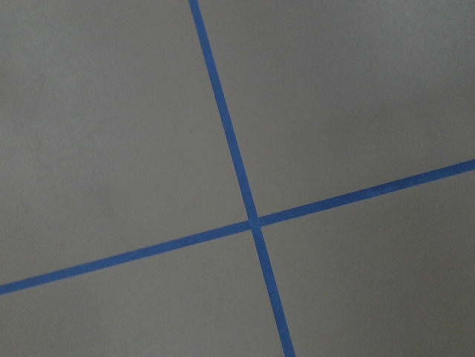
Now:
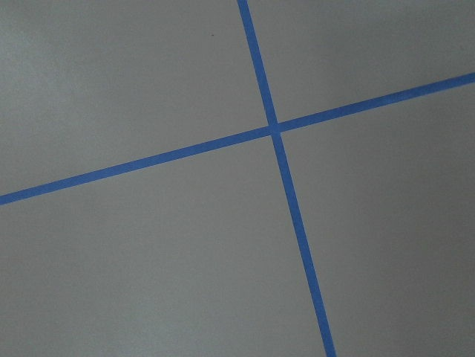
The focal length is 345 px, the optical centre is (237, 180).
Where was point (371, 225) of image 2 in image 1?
[360, 328]
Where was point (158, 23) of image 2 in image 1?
[139, 120]
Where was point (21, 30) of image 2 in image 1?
[9, 128]
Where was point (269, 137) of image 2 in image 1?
[249, 231]
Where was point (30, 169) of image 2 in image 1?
[8, 266]
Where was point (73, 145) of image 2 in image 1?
[52, 241]
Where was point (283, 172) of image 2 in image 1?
[265, 269]
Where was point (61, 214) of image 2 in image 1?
[36, 313]
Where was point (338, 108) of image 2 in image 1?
[319, 201]
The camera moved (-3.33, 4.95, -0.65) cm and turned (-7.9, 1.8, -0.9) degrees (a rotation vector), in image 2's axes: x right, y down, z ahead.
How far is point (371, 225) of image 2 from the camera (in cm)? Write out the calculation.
Same point in image 1: (360, 328)
Lens distortion: small
Without the rotation = (360, 328) rotated by (7.9, -1.8, 0.9) degrees = (341, 275)
Parallax in y = 275 - 225 = 50 px
Pixels from centre = 275 - 180 = 95 px
Depth = (focal length * move down - pixels from centre * move ahead) / parallax = (345 * 4.95 - 95 * (-0.65)) / 50 = (1707.75 - (-61.75)) / 50 = 1769.5 / 50 = 35.4 cm
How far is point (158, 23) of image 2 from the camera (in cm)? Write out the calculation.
Same point in image 1: (139, 120)
Lens distortion: small
Without the rotation = (139, 120) rotated by (7.9, -1.8, 0.9) degrees = (125, 67)
Parallax in y = 67 - 23 = 44 px
Pixels from centre = 67 - 180 = -113 px
Depth = (focal length * move down - pixels from centre * move ahead) / parallax = (345 * 4.95 - (-113) * (-0.65)) / 44 = (1707.75 - 73.45) / 44 = 1634.3 / 44 = 37.1 cm
